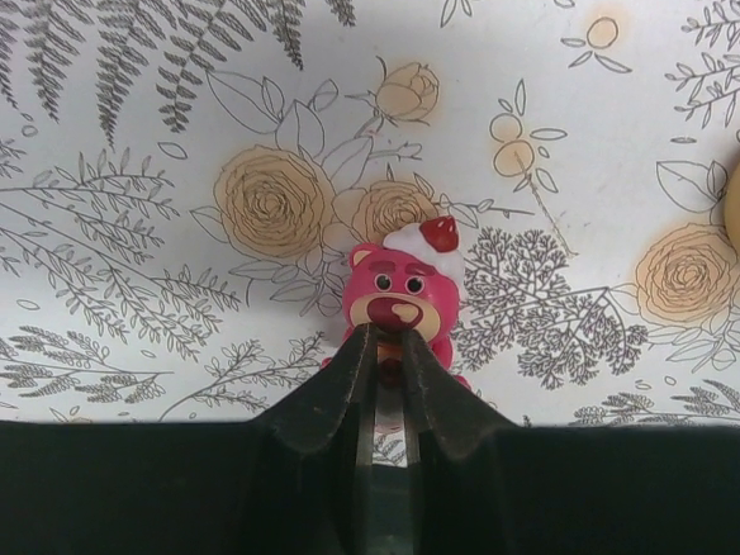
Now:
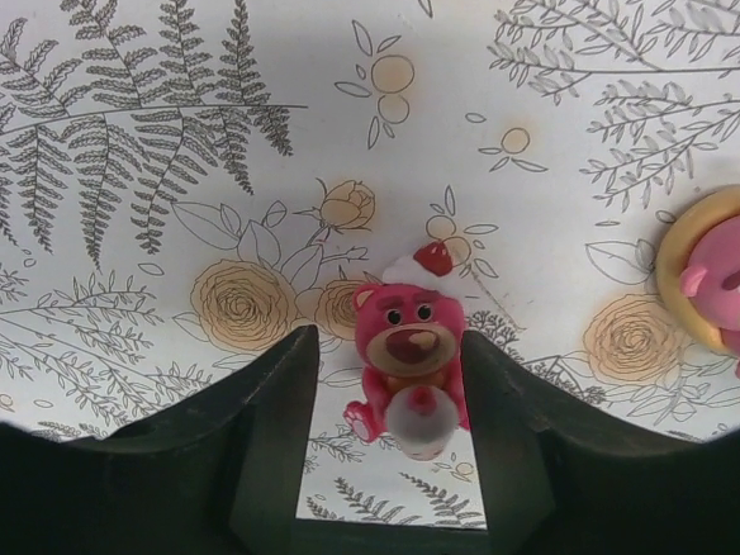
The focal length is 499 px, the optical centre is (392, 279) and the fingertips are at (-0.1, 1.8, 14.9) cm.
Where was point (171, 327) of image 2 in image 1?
[188, 223]
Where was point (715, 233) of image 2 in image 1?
out of view
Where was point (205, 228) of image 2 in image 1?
[242, 106]
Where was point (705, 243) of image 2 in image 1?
out of view
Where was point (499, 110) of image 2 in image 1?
out of view
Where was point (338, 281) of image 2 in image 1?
[385, 182]
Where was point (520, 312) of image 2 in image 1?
[574, 234]
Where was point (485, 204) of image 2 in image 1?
[558, 105]
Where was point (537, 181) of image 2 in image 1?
[618, 84]
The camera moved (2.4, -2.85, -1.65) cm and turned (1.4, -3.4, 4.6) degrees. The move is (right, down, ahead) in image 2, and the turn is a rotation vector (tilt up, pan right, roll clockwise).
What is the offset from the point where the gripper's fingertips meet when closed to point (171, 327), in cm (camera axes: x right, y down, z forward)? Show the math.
Match in image 1: (188, 223)
Lens distortion: small
With the camera's turn undone = (188, 223) rotated by (-1.4, 3.4, -4.6) degrees = (219, 251)
Shift in y = 251 - 327 = -76 px
Pixels from centre = 251 - 279 = -28 px
Depth = (focal length · move down - pixels from centre · move ahead) / shift = (499 · (-2.85) - (-28) · (-1.65)) / (-76) = (-1422.15 - 46.2) / (-76) = -1468.35 / (-76) = 19.3 cm
Right of the camera = (x - centre x) · depth / focal length = (171 - 392) · 19.3 / 499 = -8.5 cm
Down from the camera = (y - centre y) · depth / focal length = (327 - 279) · 19.3 / 499 = 1.9 cm
Offset = (right, down, depth) - fingertips = (-8.5, 1.9, 19.3) - (-0.1, 1.8, 14.9) = (-8.4, 0.1, 4.4) cm
If I closed now, would that point be between the fingertips? no
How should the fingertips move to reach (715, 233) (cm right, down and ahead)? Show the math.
Match in image 1: out of view, so can't triangulate
Depth ≈ 14.4 cm
Right of the camera = (x - centre x) · depth / focal length = (715 - 392) · 14.4 / 499 = 9.3 cm
Down from the camera = (y - centre y) · depth / focal length = (233 - 279) · 14.4 / 499 = -1.3 cm
Offset = (right, down, depth) - fingertips = (9.3, -1.3, 14.4) - (-0.1, 1.8, 14.9) = (9.4, -3.1, -0.5) cm
If I closed now, would that point be between the fingertips? no
